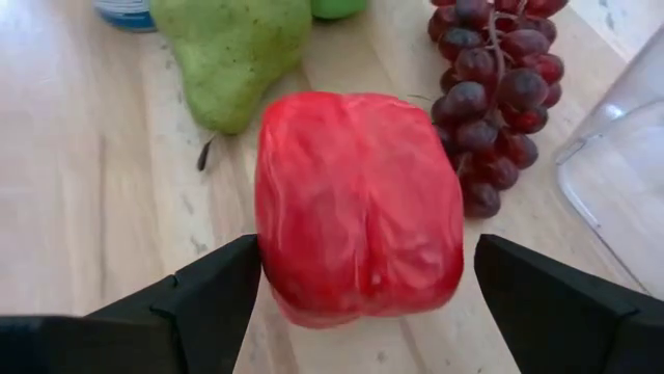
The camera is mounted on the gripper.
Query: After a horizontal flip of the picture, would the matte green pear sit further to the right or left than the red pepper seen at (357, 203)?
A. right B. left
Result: A.
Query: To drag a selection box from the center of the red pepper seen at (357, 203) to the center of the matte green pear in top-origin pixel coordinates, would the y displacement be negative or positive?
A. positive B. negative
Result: B.
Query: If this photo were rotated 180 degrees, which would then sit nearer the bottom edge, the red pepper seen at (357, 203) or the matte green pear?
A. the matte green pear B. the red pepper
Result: A.
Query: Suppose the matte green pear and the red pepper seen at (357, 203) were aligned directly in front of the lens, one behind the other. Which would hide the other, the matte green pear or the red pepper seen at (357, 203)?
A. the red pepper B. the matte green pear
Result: A.
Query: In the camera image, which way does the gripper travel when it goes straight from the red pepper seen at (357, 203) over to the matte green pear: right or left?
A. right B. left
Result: B.
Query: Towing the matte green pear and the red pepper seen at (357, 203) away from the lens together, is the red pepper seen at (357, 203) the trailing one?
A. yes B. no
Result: A.
